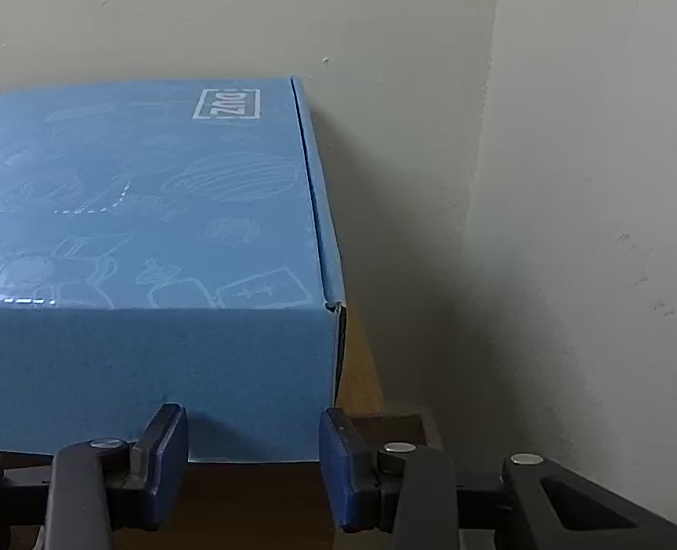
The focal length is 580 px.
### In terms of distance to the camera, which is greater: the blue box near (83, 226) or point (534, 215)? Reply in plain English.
Farther: point (534, 215)

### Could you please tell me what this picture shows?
A blue cardboard box with pale doodle-like drawings sits near the corner of two plain walls, with the dark fingers of a gripper in front of it.

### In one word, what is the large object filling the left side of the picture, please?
Box

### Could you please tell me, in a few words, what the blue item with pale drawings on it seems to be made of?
Printed cardboard

